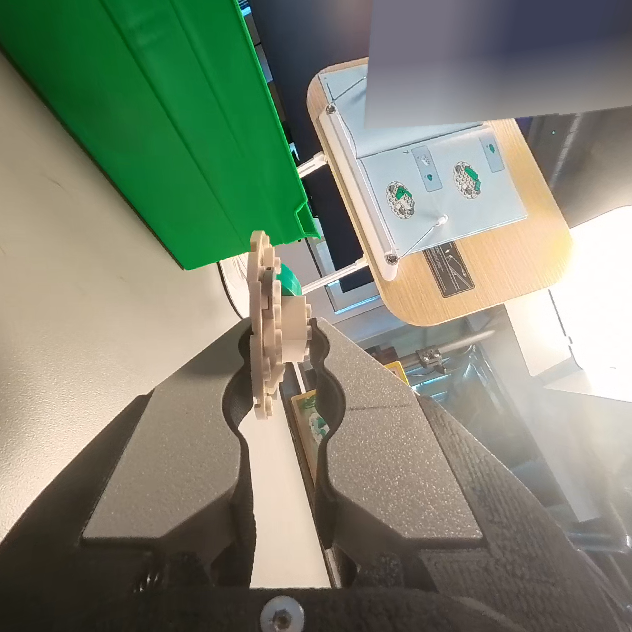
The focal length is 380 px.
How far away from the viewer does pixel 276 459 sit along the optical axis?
0.329 m

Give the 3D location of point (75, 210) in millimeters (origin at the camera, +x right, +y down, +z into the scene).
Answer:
(-114, -48, 177)

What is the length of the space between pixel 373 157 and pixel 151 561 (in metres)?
0.472

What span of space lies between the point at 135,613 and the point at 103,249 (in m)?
0.179

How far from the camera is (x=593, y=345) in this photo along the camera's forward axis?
620 mm

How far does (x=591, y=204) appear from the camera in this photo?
3467 mm

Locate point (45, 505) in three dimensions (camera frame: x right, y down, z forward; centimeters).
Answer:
(-4.9, 3.4, 6.2)

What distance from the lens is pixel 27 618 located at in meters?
0.046

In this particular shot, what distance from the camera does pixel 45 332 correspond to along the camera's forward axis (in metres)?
0.127

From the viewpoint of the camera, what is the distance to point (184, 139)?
21.1 centimetres

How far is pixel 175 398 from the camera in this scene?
9.0 centimetres

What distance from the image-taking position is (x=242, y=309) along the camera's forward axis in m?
0.398

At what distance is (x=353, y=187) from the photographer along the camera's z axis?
44.3 cm

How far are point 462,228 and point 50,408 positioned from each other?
17.35 inches

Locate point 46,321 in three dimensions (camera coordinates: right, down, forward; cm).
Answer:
(-9.8, 0.3, 13.0)
